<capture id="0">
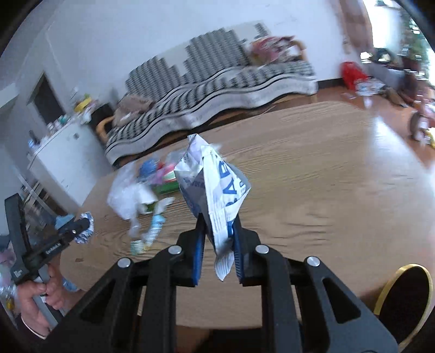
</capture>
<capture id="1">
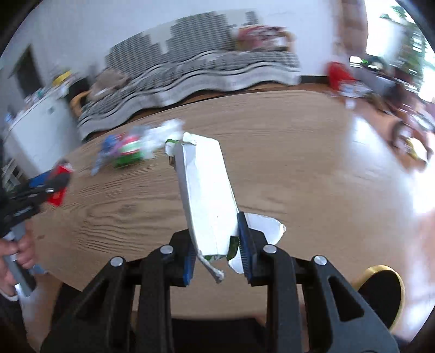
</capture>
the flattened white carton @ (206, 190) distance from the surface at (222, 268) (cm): 12.8
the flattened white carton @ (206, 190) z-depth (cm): 10.2
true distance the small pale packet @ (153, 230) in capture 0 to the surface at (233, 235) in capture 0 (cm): 25.3
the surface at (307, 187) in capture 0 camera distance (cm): 26.5
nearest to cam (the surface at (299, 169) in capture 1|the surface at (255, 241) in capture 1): surface at (255, 241) in capture 1
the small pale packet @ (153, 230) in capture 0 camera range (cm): 29.8
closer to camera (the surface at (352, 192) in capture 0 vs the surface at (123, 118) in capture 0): surface at (352, 192) in capture 0
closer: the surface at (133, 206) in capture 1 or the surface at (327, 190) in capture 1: surface at (327, 190) in capture 1
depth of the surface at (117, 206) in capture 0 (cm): 29.4
